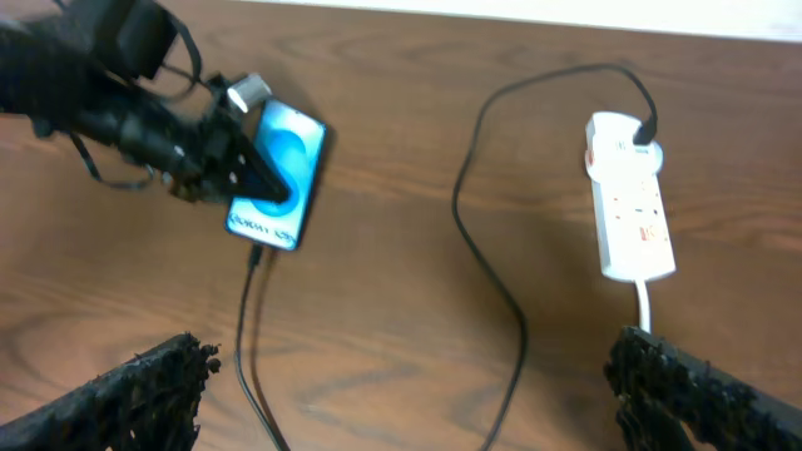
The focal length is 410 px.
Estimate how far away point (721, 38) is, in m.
0.58
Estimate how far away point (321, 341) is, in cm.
38.9
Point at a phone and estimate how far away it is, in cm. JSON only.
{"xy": [266, 221], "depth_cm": 41.1}
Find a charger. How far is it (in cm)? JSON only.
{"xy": [622, 162], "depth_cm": 41.3}
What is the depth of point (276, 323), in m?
0.40
